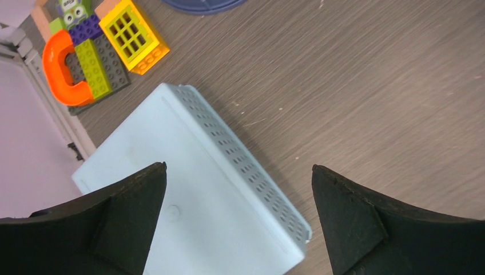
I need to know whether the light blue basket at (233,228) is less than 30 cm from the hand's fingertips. yep
